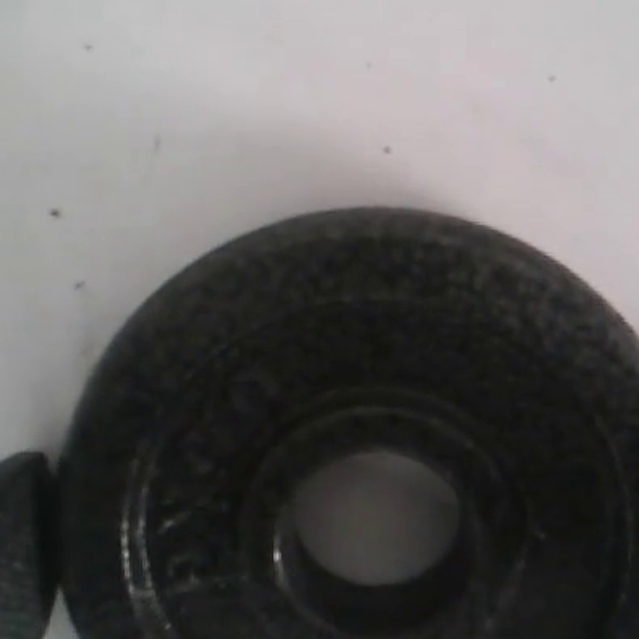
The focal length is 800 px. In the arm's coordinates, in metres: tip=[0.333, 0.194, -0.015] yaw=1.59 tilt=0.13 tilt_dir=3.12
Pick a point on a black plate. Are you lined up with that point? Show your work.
Black plate: at (374, 351)
Going straight down, the gripper lands at: (383, 511)
Error right in the image ≈ -0.002 m
Error up in the image ≈ 0.029 m
Image right, in the arm's axes = (cos(yaw), sin(yaw)) = (cos(1.59), sin(1.59)) = (-0.019, 1.000)
Image up, in the arm's axes = (-sin(yaw), cos(yaw)) = (-1.000, -0.019)
Move = error right × image right + error up × image up = -0.002 × (-0.019, 1.000) + 0.029 × (-1.000, -0.019) = (-0.029, -0.003) m
New position = tip + move = (0.333, 0.194) + (-0.029, -0.003) = (0.304, 0.191) m
Distance to move = √((-0.029)² + (-0.003)²) = 0.029 m
Lined up (within 0.02 m)? 0.029 ≥ 0.02, so no
